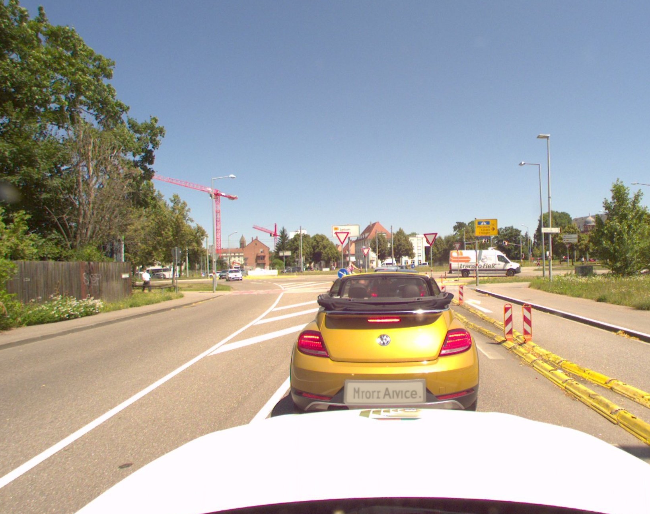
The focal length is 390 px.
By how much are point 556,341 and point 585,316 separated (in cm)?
316

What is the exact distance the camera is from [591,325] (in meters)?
8.33

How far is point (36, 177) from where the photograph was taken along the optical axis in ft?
57.0

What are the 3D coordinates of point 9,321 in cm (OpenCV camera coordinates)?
(-870, 180, 1252)

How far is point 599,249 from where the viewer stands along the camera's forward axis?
2114 cm

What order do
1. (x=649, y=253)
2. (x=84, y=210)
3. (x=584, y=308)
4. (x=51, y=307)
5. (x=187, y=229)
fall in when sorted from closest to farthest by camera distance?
1. (x=584, y=308)
2. (x=51, y=307)
3. (x=84, y=210)
4. (x=649, y=253)
5. (x=187, y=229)

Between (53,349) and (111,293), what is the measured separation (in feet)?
32.1

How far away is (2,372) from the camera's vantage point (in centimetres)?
736

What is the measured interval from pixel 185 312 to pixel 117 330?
426cm

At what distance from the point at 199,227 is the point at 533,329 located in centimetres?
3442

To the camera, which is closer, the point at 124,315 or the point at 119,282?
the point at 124,315

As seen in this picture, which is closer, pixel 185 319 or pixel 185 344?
pixel 185 344

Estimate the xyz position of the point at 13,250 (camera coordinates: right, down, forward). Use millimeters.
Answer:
(-10331, -204, 15065)

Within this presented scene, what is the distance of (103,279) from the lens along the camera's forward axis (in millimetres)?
18234

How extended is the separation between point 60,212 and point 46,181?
203cm

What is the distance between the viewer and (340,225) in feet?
84.7

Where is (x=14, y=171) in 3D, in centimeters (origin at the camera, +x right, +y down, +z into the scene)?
(-1224, -341, 1796)

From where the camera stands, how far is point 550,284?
55.0ft

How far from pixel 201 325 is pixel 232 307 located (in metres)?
5.41

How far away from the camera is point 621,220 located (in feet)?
67.5

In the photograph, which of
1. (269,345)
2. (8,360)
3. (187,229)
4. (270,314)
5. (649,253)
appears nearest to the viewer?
(269,345)

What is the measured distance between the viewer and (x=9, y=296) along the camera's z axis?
12165 millimetres

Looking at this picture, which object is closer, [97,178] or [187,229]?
[97,178]
